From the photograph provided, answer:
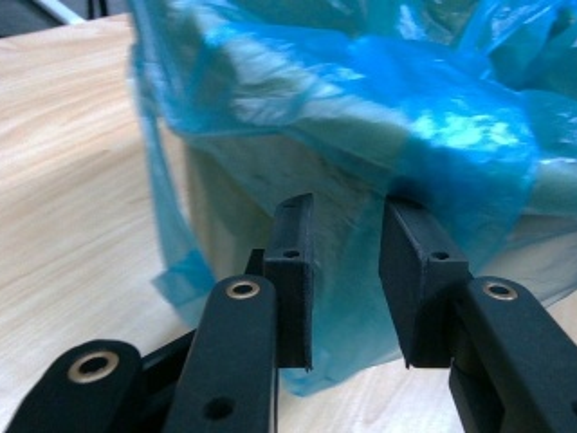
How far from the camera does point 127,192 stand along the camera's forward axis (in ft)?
1.020

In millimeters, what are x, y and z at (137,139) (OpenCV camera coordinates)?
(-131, -67, 351)

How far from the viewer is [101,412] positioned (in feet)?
0.165

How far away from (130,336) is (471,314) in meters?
0.222

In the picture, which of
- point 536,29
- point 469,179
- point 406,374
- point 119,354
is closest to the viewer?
point 119,354

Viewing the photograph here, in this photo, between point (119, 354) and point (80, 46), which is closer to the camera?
point (119, 354)

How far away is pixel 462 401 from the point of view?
0.220 ft

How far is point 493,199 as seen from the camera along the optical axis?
9.2cm

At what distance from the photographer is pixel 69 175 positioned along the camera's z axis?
0.309m

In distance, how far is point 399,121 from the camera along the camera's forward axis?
0.296 feet

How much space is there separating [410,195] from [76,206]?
0.268 meters

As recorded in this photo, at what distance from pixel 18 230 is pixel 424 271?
0.286m

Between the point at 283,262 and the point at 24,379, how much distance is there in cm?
21.2

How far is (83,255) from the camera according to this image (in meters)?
0.268

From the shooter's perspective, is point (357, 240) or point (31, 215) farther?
point (31, 215)

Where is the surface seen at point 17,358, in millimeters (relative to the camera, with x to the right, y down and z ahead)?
(-147, 77, 221)

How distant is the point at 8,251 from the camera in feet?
0.852
